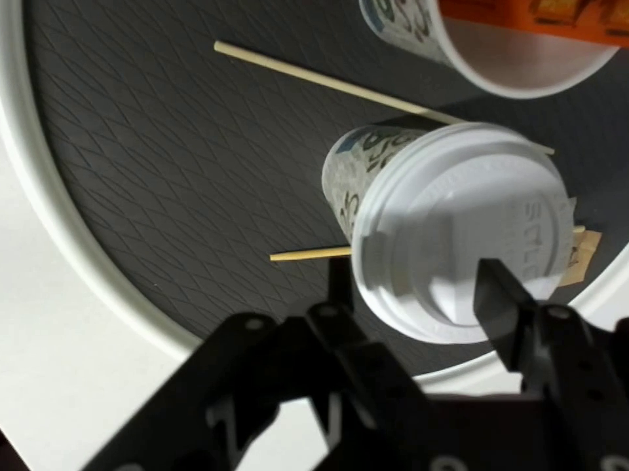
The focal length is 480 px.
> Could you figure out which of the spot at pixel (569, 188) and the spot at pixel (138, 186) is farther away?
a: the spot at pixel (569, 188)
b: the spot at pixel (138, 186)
a
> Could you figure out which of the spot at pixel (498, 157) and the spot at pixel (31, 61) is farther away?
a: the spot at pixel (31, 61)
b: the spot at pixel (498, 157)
a
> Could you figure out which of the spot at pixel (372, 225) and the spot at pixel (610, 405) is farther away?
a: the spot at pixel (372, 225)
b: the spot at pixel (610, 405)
a
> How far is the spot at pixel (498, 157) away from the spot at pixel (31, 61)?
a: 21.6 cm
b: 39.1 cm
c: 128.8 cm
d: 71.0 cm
a
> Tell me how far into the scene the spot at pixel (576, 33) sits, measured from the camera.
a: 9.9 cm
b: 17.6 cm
b
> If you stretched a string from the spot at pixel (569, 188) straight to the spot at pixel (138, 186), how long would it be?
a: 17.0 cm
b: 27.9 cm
b
